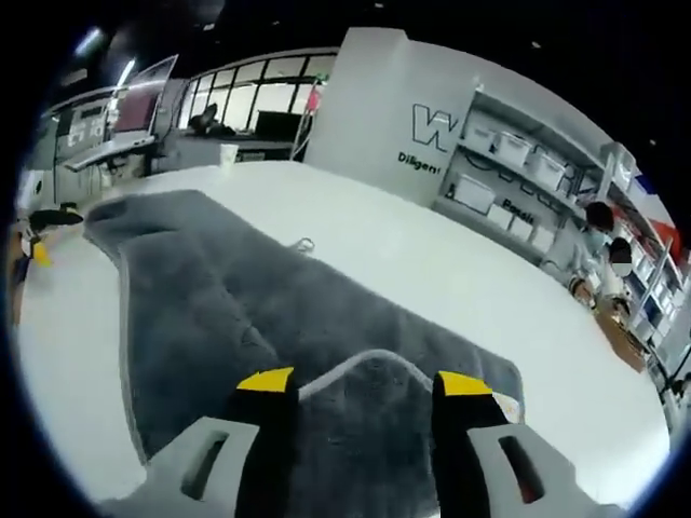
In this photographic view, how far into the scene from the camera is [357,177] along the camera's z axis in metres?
2.635

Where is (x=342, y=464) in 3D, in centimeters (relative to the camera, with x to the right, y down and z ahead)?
(-0.9, 12.5, 10.6)

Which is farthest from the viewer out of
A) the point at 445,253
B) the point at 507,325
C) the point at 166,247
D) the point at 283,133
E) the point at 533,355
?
the point at 283,133

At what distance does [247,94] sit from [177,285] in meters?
5.058

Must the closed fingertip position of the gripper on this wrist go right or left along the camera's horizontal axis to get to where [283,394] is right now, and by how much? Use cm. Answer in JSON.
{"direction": "left", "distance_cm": 4.3}

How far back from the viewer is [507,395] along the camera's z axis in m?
0.183

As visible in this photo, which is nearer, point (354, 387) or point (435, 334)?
point (354, 387)

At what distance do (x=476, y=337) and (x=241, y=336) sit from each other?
0.928 ft

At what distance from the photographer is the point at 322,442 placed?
11.6 centimetres

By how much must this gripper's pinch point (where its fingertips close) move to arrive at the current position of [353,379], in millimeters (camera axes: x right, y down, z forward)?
(-14, 33, 41)

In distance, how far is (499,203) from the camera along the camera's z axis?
6.915ft

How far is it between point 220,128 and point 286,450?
3.108m

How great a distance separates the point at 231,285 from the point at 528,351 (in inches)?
16.73

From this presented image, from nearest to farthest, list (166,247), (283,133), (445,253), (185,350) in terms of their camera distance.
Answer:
(185,350), (166,247), (445,253), (283,133)

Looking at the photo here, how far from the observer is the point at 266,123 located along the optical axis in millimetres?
3026

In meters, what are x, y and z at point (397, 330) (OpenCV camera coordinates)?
(0.043, 0.066, 0.235)

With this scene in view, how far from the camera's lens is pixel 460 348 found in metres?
0.236

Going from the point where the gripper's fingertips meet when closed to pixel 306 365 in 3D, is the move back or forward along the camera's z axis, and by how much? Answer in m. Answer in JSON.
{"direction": "forward", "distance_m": 0.040}

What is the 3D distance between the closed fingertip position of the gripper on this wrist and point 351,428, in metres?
0.058

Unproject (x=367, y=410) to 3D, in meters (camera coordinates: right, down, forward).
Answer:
(0.008, 0.106, 0.147)

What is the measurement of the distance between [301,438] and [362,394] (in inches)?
2.37

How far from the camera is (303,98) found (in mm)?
2924

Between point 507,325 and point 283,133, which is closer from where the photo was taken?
point 507,325

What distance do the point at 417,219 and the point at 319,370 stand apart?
24.17 inches

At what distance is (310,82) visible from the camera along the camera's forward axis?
9.053ft

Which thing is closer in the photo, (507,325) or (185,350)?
(185,350)

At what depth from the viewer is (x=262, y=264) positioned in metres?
0.260
